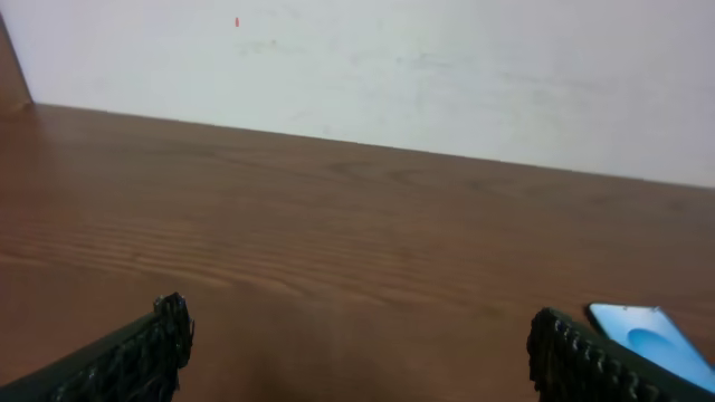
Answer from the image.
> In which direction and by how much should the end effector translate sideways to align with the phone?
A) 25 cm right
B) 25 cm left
A
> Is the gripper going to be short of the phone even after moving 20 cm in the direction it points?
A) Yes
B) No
B
